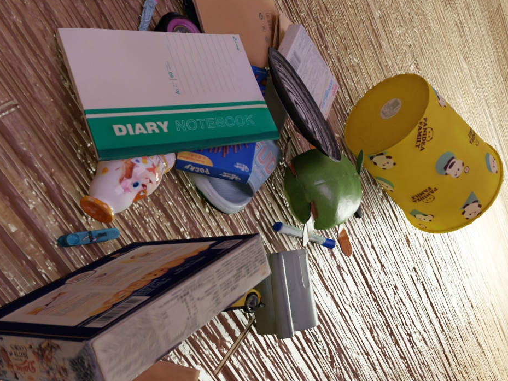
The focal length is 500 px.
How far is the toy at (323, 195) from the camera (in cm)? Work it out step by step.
Opposite edges: (344, 155), (344, 254)
Real size ~ 15.2 cm
Size in pixels = 254 - 155 = 99 px
Depth = focal length * real size / size in pixels = 500 * 15.2 / 99 = 76.8 cm
